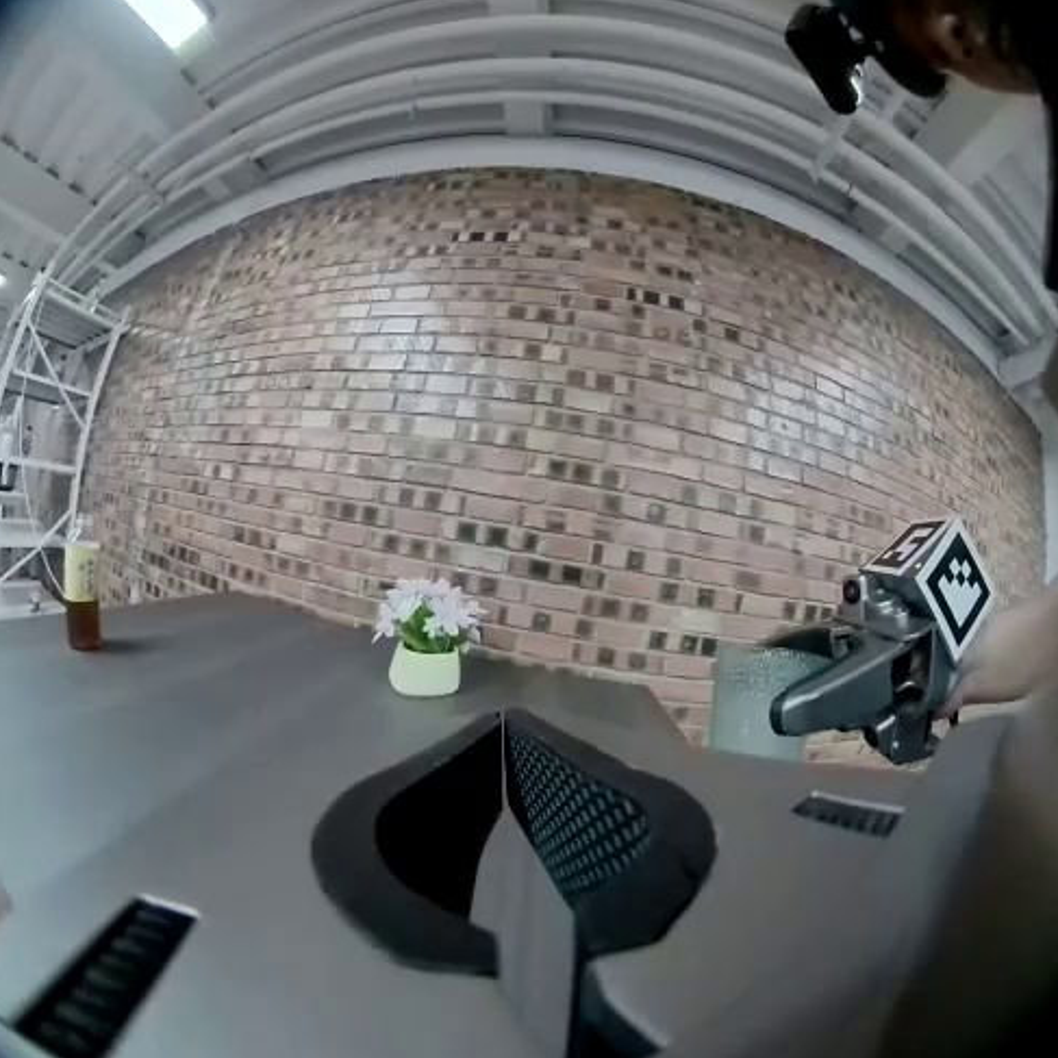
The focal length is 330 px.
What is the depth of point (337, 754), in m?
0.327
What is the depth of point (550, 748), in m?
0.078
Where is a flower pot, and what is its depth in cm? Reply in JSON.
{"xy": [424, 668], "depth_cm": 52.0}
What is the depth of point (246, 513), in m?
0.824
